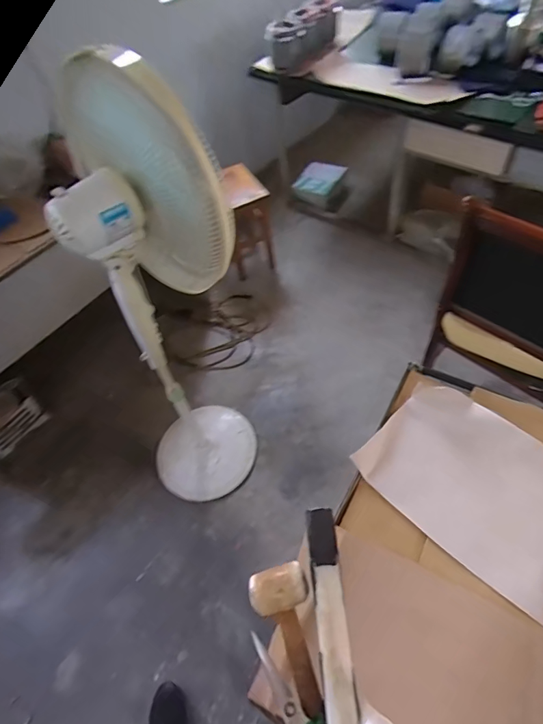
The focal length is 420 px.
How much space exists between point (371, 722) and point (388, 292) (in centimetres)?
189.9

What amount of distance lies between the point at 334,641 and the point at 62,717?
4.281 feet

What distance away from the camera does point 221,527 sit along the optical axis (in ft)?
4.888

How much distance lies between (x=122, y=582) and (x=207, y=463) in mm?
471

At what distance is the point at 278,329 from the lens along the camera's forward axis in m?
2.013

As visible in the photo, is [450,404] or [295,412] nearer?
[450,404]

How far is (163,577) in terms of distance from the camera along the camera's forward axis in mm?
1409

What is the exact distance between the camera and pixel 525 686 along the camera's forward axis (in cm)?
51.3

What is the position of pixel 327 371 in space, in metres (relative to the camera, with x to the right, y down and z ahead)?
(0.261, 0.046, 1.934)

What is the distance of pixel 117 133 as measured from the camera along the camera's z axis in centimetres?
71.5

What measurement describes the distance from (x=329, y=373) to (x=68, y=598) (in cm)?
130.8

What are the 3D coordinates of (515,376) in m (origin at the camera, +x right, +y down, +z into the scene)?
(0.742, 0.045, 1.272)

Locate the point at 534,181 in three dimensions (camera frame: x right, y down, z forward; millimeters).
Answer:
(983, -676, 1563)

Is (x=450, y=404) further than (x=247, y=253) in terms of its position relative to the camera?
No

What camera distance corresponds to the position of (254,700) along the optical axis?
541mm

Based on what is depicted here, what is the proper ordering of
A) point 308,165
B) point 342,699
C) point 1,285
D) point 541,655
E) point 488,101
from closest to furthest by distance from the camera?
point 342,699 < point 541,655 < point 1,285 < point 488,101 < point 308,165

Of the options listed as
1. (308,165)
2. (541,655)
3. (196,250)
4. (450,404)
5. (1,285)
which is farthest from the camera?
(308,165)

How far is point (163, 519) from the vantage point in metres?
1.498

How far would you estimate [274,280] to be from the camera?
2142mm

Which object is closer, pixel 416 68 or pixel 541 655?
pixel 541 655

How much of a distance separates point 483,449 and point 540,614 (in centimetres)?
23.5

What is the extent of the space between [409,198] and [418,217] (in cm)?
9.9

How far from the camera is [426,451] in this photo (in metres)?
0.699
